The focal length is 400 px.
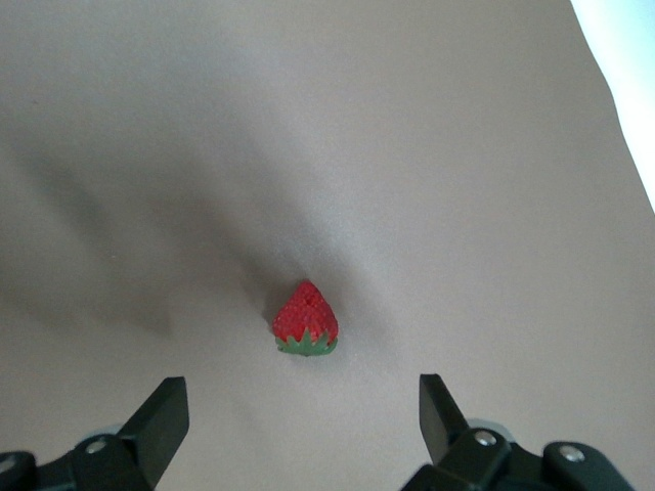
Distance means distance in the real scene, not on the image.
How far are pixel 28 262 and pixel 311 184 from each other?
134mm

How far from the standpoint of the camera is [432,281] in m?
0.22

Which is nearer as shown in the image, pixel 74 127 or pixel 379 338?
pixel 74 127

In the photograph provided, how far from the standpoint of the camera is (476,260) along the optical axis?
22.2 cm

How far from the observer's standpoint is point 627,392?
0.25 m

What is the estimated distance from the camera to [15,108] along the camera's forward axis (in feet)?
0.56

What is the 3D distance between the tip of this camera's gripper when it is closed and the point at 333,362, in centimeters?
4.7

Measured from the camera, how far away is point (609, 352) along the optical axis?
9.72 inches

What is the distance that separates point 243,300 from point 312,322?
1.60 inches

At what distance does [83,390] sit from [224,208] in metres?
0.11

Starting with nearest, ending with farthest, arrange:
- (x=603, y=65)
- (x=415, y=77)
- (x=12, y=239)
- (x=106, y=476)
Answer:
(x=106, y=476) → (x=12, y=239) → (x=415, y=77) → (x=603, y=65)

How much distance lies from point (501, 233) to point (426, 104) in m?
0.08

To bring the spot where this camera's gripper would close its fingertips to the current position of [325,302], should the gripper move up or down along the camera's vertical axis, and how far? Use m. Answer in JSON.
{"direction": "up", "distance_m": 0.033}

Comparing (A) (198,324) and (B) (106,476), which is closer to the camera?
(B) (106,476)

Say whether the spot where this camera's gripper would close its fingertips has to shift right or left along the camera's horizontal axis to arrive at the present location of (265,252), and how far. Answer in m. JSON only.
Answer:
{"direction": "left", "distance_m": 0.021}

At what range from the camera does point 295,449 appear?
0.21 metres

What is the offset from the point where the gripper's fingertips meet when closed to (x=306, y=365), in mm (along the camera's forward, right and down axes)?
(43, -1, 2)

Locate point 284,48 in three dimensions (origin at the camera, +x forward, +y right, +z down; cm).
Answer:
(19.0, -2.2, -9.6)

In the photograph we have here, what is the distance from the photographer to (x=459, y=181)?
0.21 m

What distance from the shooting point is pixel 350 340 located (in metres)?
0.21

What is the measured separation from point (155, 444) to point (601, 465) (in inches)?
4.86

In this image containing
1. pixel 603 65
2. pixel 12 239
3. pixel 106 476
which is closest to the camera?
pixel 106 476

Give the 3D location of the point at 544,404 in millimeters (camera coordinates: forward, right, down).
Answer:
(240, 131, 96)

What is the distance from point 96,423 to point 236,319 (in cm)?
8.2

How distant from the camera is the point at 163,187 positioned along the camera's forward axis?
0.607 feet

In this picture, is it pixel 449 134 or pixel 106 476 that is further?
pixel 449 134

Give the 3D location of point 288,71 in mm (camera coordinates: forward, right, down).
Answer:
(192, -20, -86)
